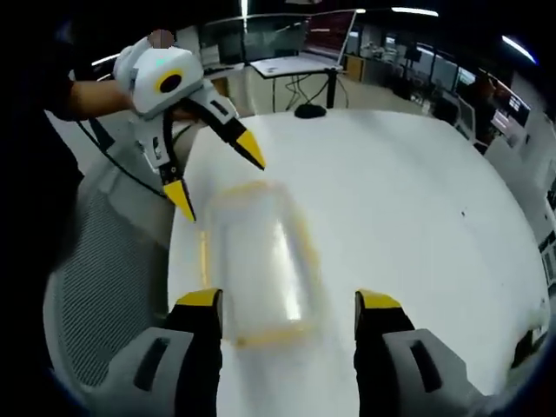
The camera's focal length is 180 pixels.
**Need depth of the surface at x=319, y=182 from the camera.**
0.327 m

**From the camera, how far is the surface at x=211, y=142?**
0.438 m

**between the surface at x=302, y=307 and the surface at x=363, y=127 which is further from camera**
the surface at x=363, y=127

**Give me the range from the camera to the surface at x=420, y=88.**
2.666 m

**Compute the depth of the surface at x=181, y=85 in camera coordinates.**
0.124 m

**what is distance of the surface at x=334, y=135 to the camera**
0.431 m

